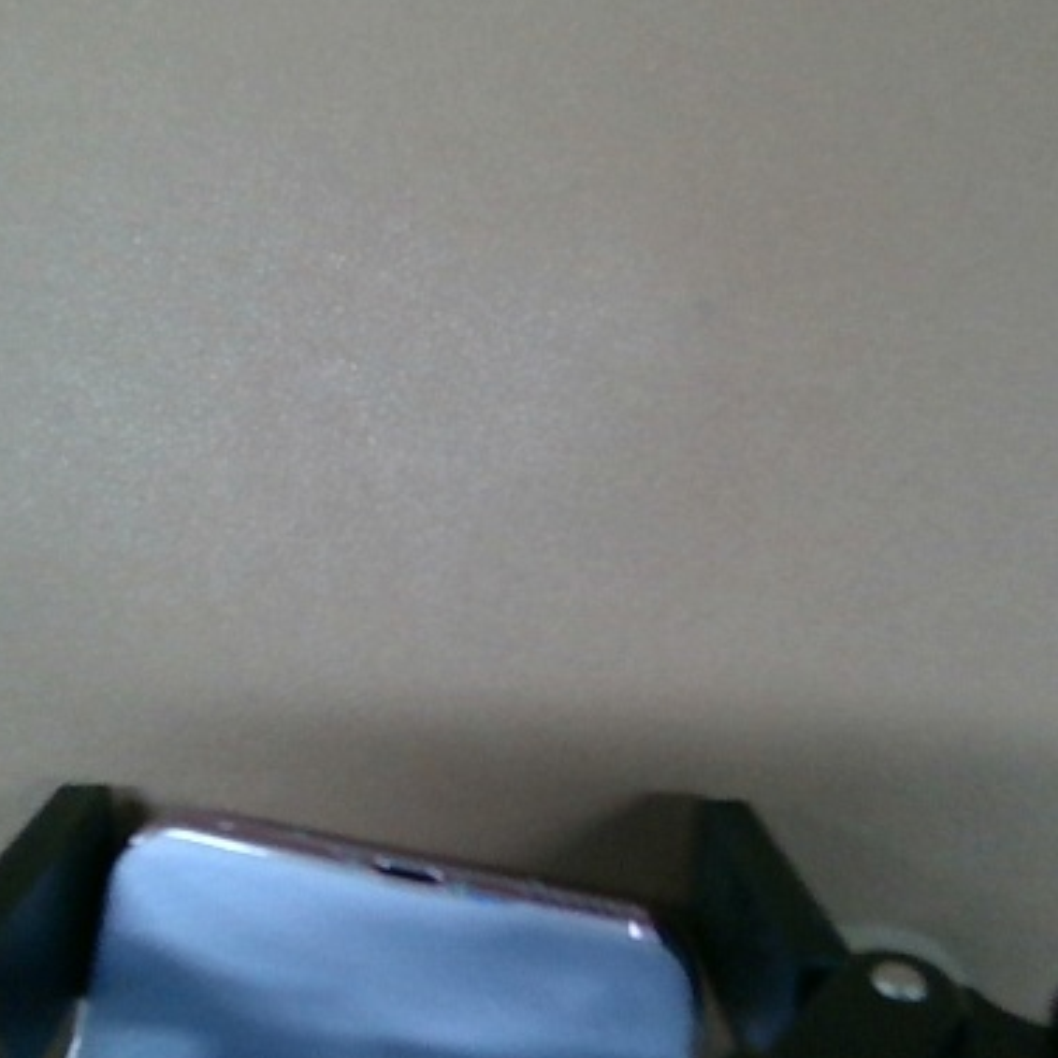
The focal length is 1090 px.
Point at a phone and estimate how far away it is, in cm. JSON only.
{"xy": [276, 961], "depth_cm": 12.6}
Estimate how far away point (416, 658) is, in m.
0.152
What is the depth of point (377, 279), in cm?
16.0
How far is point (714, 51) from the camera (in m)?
0.163
